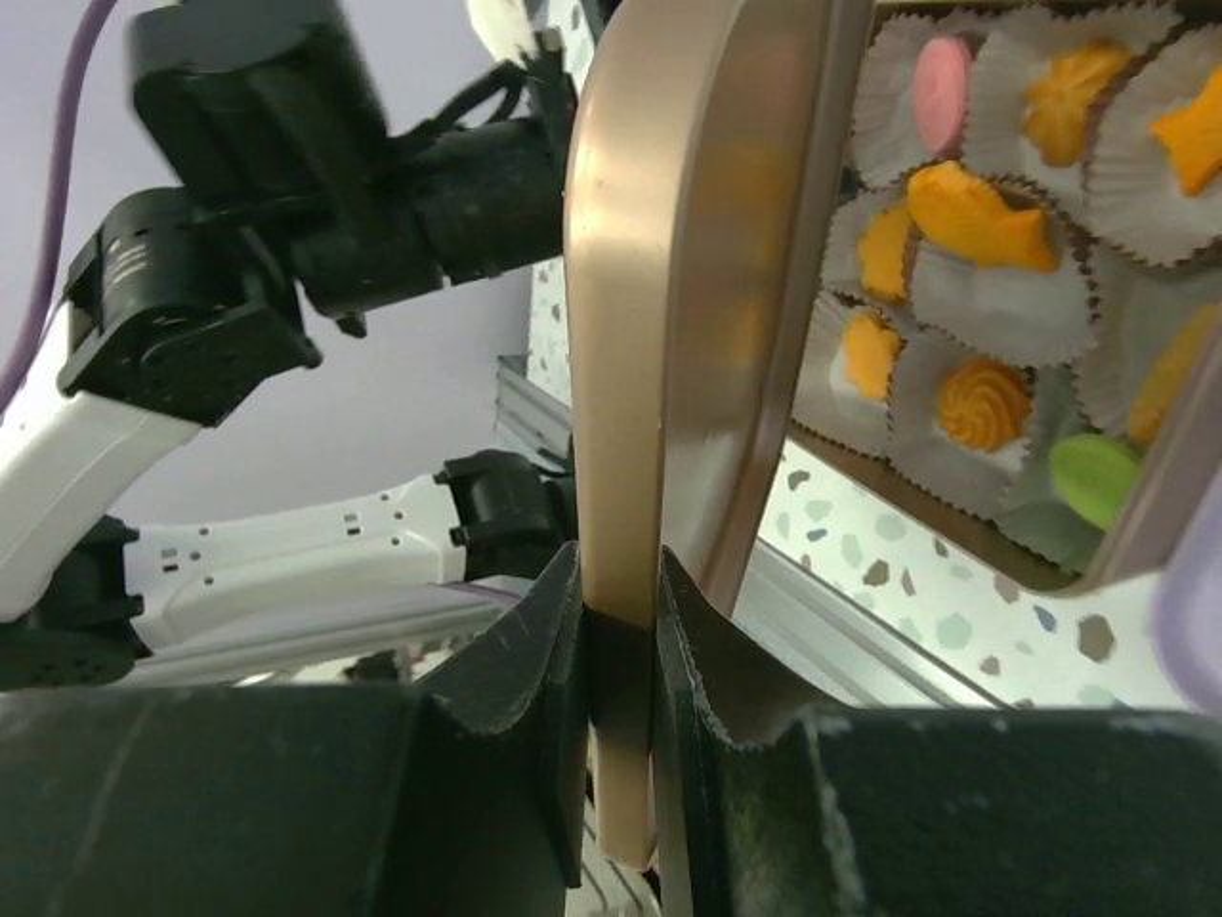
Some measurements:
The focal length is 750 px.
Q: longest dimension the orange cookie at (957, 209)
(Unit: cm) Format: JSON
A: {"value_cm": 6.7}
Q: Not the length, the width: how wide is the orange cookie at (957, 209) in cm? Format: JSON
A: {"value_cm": 2.8}
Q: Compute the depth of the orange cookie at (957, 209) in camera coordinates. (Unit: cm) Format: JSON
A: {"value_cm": 29.6}
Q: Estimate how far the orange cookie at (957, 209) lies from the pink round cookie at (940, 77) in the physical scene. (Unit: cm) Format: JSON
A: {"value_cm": 5.9}
